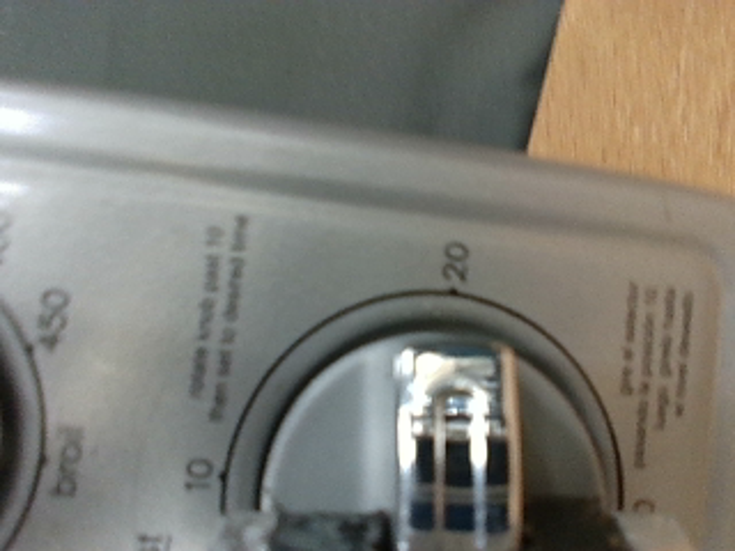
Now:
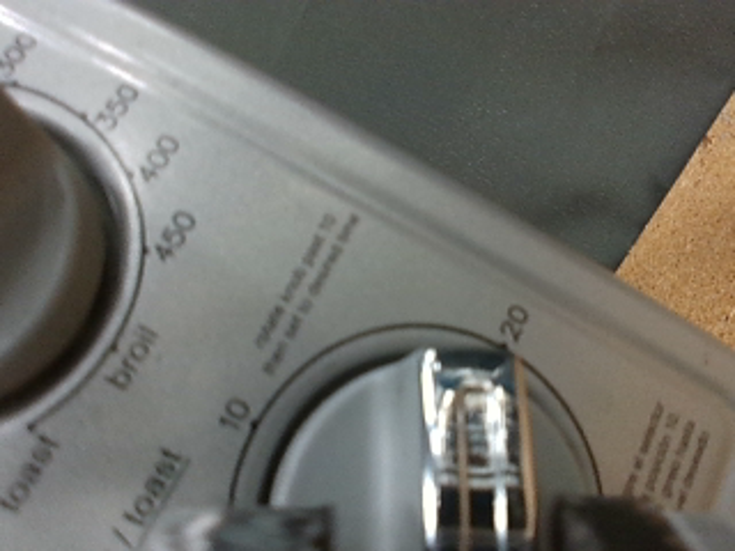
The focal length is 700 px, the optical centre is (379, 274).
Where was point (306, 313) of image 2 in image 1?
[232, 343]
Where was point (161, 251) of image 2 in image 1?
[47, 341]
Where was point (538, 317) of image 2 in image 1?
[479, 246]
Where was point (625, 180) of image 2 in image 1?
out of view
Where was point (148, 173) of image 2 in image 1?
out of view
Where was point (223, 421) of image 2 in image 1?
[189, 486]
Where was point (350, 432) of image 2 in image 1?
[322, 453]
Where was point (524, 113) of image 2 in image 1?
out of view
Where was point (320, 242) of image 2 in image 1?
[215, 261]
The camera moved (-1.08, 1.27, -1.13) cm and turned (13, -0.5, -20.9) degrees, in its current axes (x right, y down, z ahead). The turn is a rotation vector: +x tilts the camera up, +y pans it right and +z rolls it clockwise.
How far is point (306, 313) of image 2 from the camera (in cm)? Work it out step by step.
Match in image 1: (232, 343)
Lens distortion: small
Corrected for the turn = (232, 343) rotated by (-13, 0.5, 20.9) degrees = (188, 446)
Parallax in y = 446 − 313 = 133 px
Pixels from centre = 446 − 274 = 172 px
Depth = (focal length × move down − pixels from centre × move ahead) ÷ parallax = (700 × 1.27 − 172 × (-1.13)) ÷ 133 = (889 − (-194.36)) ÷ 133 = 1083.36 ÷ 133 = 8.1 cm
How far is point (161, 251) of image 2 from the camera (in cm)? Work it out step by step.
Match in image 1: (47, 341)
Lens distortion: small
Corrected for the turn = (47, 341) rotated by (-13, 0.5, 20.9) degrees = (14, 375)
Parallax in x = 14 − 161 = -147 px
Pixels from centre = 14 − 379 = -365 px
Depth = (focal length × move right − pixels from centre × move ahead) ÷ parallax = (700 × (-1.08) − (-365) × (-1.13)) ÷ (-147) = (-756 − 412.45) ÷ (-147) = -1168.45 ÷ (-147) = 7.9 cm
